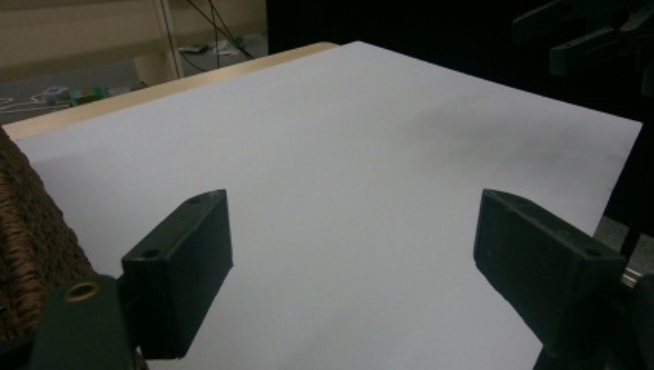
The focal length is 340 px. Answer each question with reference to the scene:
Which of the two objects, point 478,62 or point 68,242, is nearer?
point 68,242

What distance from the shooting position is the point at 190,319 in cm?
7.3

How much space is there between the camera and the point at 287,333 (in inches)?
8.34

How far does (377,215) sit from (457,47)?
89.8cm

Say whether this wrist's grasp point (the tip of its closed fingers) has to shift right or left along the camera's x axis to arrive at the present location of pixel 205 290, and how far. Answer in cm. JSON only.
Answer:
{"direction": "left", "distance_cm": 3.9}

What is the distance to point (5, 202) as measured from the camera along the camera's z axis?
5.02 inches

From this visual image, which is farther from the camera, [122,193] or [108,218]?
[122,193]

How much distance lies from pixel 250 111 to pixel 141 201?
0.193m

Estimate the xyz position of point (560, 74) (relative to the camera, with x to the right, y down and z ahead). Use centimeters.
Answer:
(18.5, -8.8, 26.4)

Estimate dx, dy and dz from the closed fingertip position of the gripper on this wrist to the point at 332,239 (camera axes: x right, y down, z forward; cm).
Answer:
(-0.6, 3.7, 16.2)

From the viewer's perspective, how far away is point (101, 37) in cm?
143.6

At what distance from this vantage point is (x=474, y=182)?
1.139 ft

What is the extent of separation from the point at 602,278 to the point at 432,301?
7.18 inches

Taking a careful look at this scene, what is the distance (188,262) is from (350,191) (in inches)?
10.11

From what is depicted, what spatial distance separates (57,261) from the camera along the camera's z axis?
0.149m

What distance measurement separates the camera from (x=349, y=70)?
583 mm

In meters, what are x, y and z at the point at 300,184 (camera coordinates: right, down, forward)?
(-0.027, -0.001, 0.329)

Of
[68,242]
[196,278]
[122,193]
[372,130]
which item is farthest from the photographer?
[372,130]

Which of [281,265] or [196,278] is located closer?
[196,278]

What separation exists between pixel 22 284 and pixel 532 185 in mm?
396

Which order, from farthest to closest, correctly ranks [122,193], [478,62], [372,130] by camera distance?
[478,62]
[372,130]
[122,193]

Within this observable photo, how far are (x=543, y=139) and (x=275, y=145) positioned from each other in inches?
13.44

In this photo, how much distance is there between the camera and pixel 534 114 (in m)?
0.481

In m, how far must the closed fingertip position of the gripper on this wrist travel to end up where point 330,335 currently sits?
0.132

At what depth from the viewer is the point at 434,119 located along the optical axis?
1.492 feet

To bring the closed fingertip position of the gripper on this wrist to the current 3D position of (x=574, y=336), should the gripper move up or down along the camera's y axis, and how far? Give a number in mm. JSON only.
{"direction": "down", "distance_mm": 24}

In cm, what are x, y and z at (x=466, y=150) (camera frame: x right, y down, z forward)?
(16.4, -4.1, 39.5)
